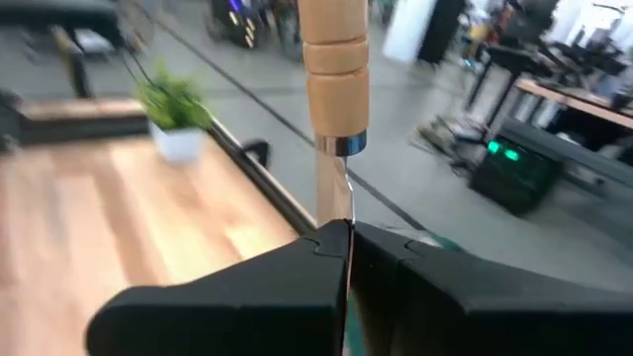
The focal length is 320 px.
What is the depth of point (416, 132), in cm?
334.0
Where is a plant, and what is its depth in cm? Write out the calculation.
Location: (168, 94)
Opposite edges: (152, 119), (196, 87)
Span in the image = sqrt((196 - 152)^2 + (119 - 87)^2) = 54 px
Real span ≈ 8.5 cm
Depth = focal length * real span / span in the image = 320 * 8.5 / 54 = 50.4 cm
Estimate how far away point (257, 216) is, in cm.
50.1
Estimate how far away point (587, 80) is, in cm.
240.9
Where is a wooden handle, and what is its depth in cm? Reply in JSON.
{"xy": [332, 18], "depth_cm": 8.1}
